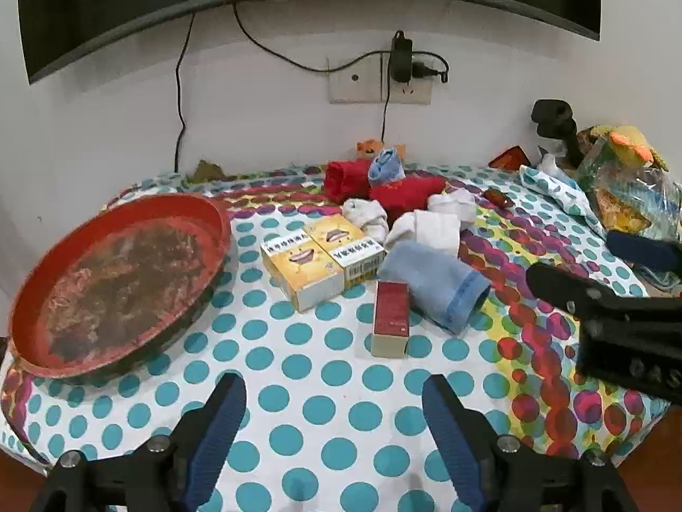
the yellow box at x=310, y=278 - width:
5.4 cm.
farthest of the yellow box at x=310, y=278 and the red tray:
The red tray.
